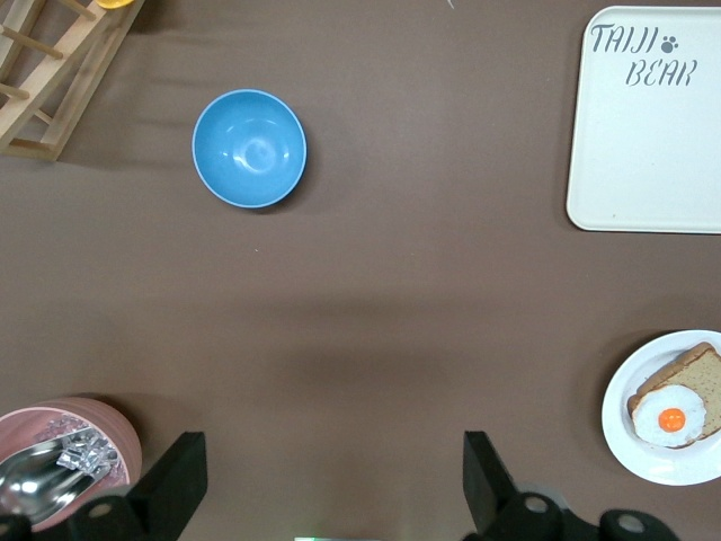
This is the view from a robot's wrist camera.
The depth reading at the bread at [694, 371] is 55.9 cm.
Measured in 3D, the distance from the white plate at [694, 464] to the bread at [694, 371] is 13.8 cm.
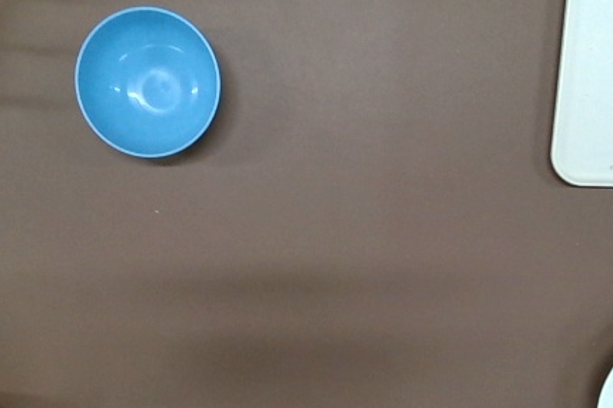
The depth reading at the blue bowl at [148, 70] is 54.4 cm.
